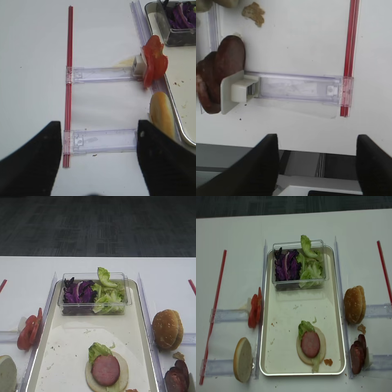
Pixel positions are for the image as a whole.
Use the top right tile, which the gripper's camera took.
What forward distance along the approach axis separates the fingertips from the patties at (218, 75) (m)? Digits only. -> 0.097
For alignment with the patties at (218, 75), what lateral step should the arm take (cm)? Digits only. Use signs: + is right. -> -9.7
